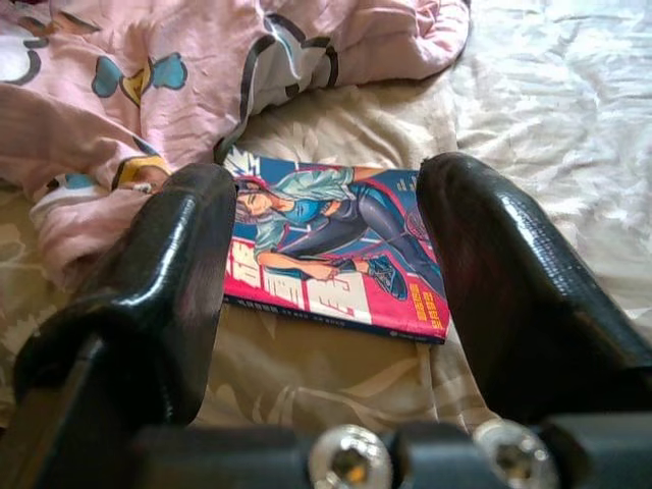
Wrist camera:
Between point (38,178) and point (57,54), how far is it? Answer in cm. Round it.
Just about 19 centimeters.
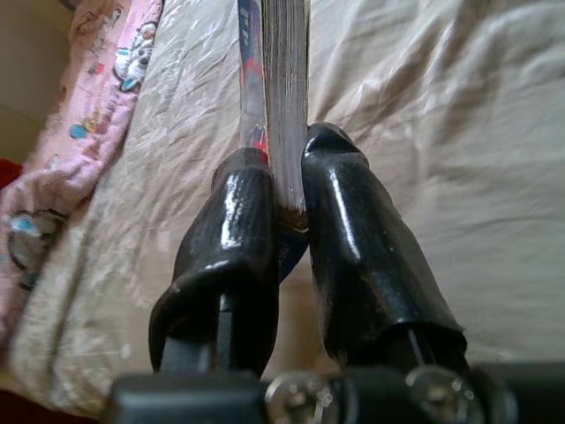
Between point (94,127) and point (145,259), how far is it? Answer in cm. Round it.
Just about 50 centimeters.
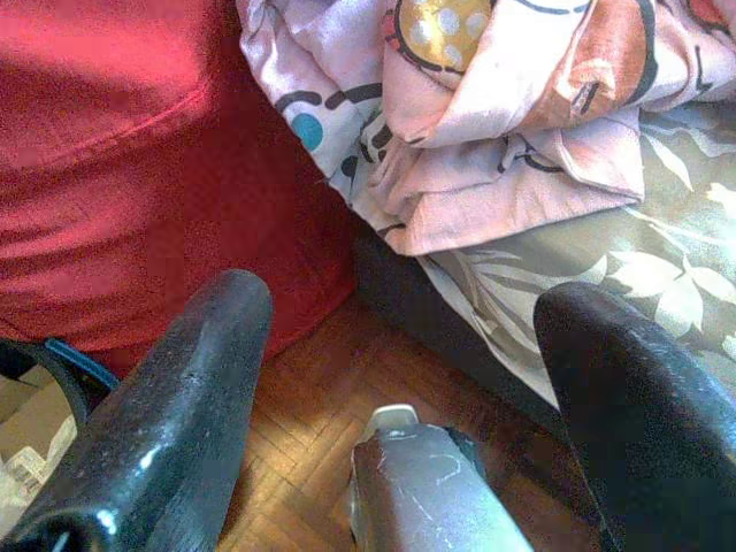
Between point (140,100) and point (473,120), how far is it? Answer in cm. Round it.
Just about 21 centimeters.
